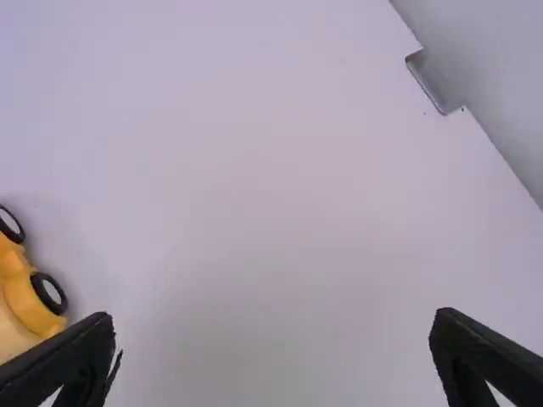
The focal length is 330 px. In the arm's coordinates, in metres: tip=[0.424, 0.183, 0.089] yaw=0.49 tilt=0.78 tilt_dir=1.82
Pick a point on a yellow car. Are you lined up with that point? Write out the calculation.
Yellow car: pixel (30, 298)
Going straight down, the gripper lands at: (231, 318)
Error right in the picture ≈ -0.105 m
Error up in the picture ≈ 0.011 m
Picture right, in the arm's axes = (cos(yaw), sin(yaw)) = (cos(0.49), sin(0.49)) = (0.882, 0.471)
Picture up, in the arm's axes = (-sin(yaw), cos(yaw)) = (-0.471, 0.882)
Move = error right × picture right + error up × picture up = -0.105 × (0.882, 0.471) + 0.011 × (-0.471, 0.882) = (-0.098, -0.040) m
Goal = tip + move = (0.424, 0.183) + (-0.098, -0.040) = (0.326, 0.143) m
Length of the move = √((-0.098)² + (-0.040)²) = 0.106 m
Lined up (within 0.02 m)? 0.106 ≥ 0.02, so no
